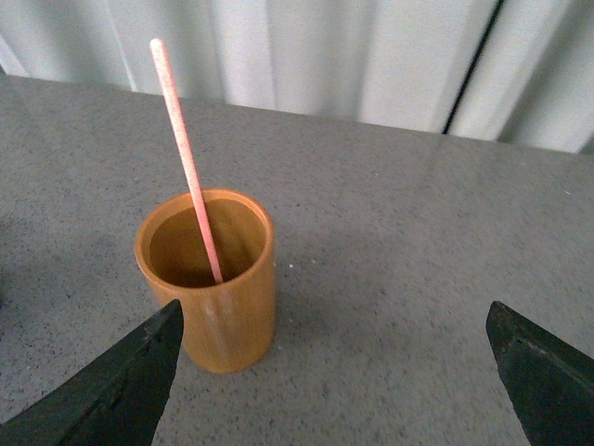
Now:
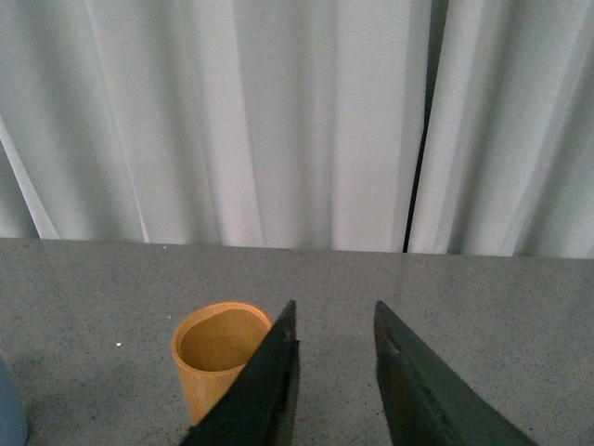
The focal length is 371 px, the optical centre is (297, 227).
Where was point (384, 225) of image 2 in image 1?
[429, 96]
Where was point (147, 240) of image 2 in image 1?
[134, 87]
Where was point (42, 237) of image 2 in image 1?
[8, 73]
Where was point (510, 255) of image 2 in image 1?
[575, 151]
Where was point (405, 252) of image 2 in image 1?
[445, 134]
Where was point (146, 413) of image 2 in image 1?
[126, 297]
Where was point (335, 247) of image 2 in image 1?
[362, 119]
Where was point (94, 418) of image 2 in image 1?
[69, 297]
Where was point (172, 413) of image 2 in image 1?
[155, 300]
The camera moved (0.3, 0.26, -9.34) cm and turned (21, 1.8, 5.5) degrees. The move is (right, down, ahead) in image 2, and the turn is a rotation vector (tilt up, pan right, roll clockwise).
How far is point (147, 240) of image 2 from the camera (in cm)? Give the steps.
Same point in image 1: (134, 87)
Lens distortion: small
Without the rotation = (134, 87) rotated by (-21, -1.8, -5.5) degrees = (124, 244)
Shift in x = 124 - 147 = -23 px
Pixels from centre = 124 - 297 = -173 px
Depth = (focal length · move right - pixels from centre · move ahead) / shift = (371 · 0.3 - (-173) · (-9.34)) / (-23) = (111.3 - 1615.82) / (-23) = -1504.52 / (-23) = 65.4 cm
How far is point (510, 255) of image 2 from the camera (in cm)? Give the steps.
Same point in image 1: (575, 151)
Lens distortion: small
Without the rotation = (575, 151) rotated by (-21, -1.8, -5.5) degrees = (550, 264)
Shift in x = 550 - 510 = 40 px
Pixels from centre = 550 - 297 = 253 px
Depth = (focal length · move right - pixels from centre · move ahead) / shift = (371 · 0.3 - 253 · (-9.34)) / 40 = (111.3 - (-2363.02)) / 40 = 2474.32 / 40 = 61.9 cm
